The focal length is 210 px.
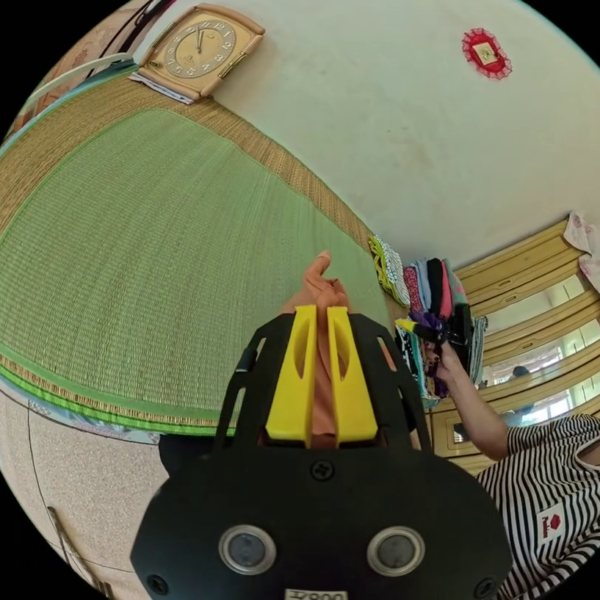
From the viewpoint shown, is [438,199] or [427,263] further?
[427,263]

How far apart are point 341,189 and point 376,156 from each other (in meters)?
0.270

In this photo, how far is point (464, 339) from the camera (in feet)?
3.307

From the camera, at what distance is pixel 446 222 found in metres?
1.193

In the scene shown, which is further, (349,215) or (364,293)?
(349,215)

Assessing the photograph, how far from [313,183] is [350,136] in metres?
0.299

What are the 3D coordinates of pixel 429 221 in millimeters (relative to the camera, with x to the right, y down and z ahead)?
(879, -564, 1203)

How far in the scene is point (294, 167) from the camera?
0.846 metres

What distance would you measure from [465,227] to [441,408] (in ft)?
4.985

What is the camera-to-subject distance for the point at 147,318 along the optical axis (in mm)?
285

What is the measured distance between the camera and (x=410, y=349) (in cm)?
88.7

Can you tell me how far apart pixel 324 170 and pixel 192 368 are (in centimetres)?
106.9

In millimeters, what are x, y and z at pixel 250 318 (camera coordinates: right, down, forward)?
(-105, 37, 429)

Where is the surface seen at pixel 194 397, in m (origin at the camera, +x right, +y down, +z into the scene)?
(-0.170, 0.149, 0.283)

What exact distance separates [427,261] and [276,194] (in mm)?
1248

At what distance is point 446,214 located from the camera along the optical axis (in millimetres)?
1132

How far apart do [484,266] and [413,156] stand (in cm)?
130.7

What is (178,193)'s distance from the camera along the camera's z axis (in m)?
0.407

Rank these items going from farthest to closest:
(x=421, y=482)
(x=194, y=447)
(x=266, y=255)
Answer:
(x=266, y=255)
(x=194, y=447)
(x=421, y=482)

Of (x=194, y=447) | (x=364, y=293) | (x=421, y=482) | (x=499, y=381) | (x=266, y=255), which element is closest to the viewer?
(x=421, y=482)

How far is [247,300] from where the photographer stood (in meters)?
0.443

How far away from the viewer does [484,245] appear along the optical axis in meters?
1.335

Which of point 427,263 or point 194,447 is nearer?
point 194,447
